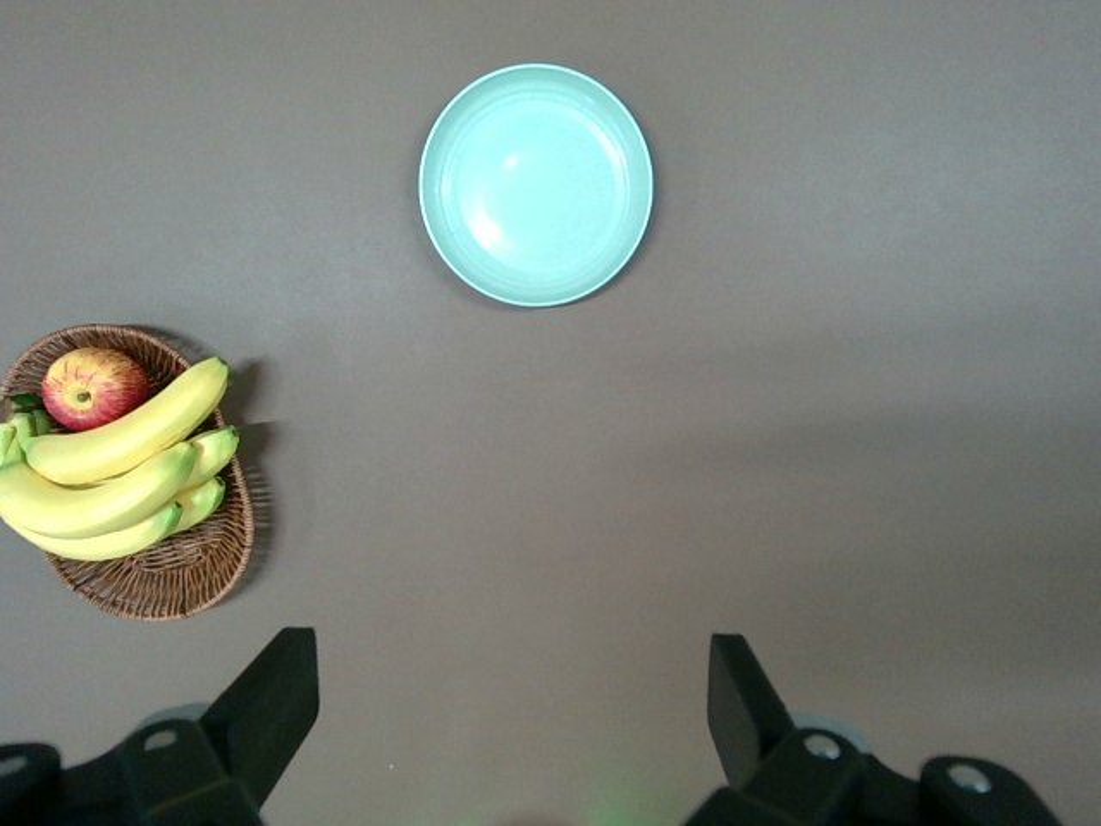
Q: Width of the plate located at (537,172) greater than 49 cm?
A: No.
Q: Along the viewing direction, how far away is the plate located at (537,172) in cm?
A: Approximately 58.1 cm.
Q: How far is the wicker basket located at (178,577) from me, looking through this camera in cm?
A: Approximately 63.5 cm.
